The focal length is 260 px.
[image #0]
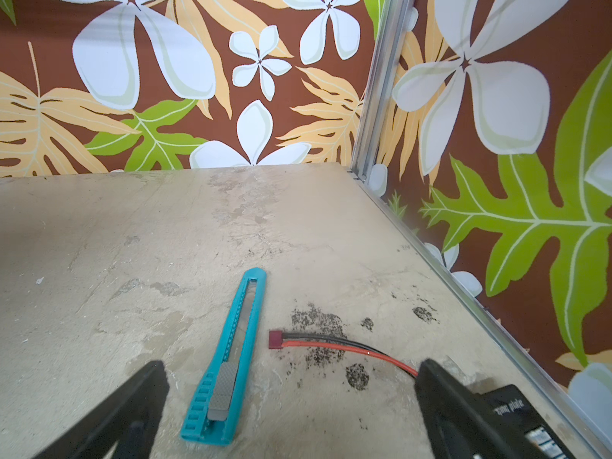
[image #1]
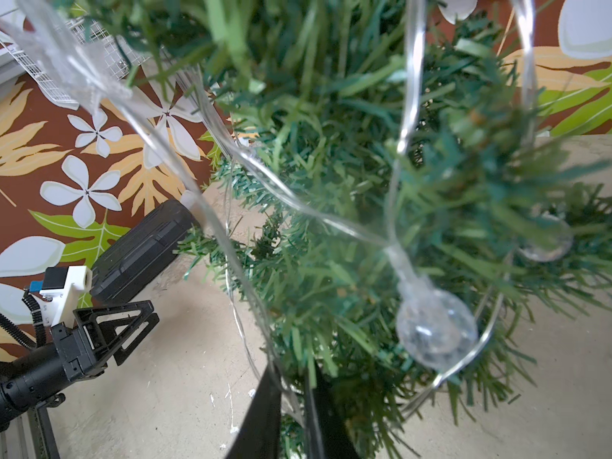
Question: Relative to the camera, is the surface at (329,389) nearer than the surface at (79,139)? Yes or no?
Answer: yes

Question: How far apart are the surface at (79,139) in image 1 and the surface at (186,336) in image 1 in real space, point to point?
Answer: 47.1 centimetres

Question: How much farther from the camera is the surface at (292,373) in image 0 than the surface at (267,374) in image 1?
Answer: 11.8 centimetres

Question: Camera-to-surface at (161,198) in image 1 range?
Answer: 69.1 centimetres

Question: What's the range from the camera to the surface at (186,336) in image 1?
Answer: 42.1 centimetres

